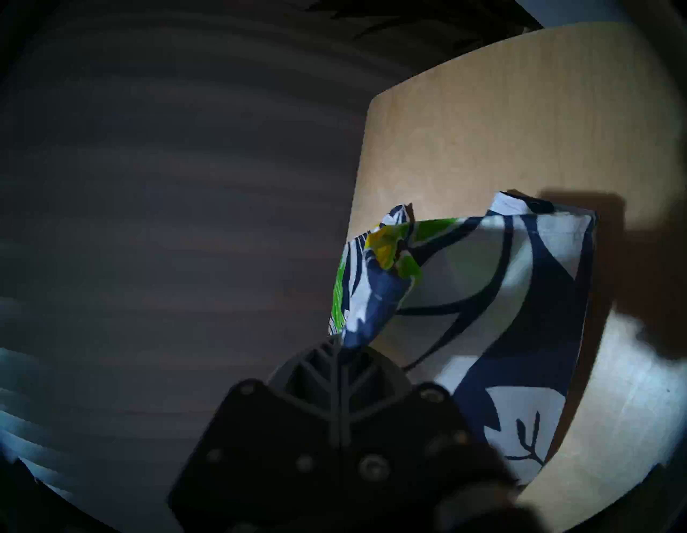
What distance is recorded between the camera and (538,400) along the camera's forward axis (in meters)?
0.134

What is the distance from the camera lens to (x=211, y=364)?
98.0cm

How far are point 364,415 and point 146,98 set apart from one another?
0.964 meters

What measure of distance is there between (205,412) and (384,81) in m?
1.487

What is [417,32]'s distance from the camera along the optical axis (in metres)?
0.852

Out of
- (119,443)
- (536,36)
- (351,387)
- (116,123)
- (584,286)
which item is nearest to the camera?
(351,387)

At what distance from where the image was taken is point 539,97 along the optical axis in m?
0.161

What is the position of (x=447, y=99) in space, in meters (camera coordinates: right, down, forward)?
(0.111, -0.170, 0.249)

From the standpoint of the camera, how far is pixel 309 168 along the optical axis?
2.877 feet

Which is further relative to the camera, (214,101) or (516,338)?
(214,101)

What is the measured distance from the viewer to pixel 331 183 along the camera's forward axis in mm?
924

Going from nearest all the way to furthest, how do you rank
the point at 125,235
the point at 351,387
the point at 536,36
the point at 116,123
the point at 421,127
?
the point at 351,387
the point at 536,36
the point at 421,127
the point at 116,123
the point at 125,235

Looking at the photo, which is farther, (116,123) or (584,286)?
(116,123)

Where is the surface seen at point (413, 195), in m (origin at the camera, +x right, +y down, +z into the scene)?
(0.085, -0.081, 0.297)

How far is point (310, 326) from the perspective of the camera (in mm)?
1091

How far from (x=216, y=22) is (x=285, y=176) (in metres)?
0.525

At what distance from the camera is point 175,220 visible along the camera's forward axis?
2.543 ft

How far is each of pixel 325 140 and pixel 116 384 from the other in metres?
1.201

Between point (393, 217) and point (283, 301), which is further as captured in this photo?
point (283, 301)

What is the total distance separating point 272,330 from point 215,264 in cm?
34.5

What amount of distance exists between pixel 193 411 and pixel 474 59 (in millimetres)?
1354

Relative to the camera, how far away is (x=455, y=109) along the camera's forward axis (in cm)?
24.0

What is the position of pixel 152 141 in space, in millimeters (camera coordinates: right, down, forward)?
(-551, -363, 682)
